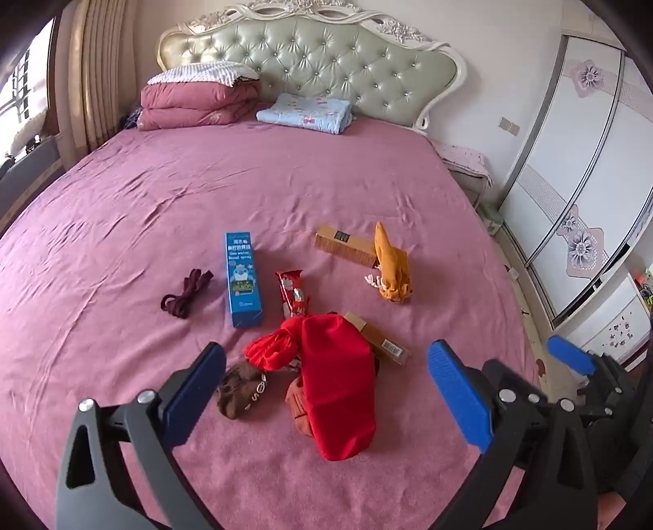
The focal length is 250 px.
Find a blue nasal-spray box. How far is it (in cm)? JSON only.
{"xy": [245, 310], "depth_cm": 34.7}
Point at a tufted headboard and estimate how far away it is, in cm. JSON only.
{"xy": [386, 72], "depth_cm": 114.5}
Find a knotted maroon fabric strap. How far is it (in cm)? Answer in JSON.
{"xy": [178, 306], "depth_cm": 35.4}
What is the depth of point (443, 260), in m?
0.569
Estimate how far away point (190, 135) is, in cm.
92.6
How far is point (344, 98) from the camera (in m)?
1.302
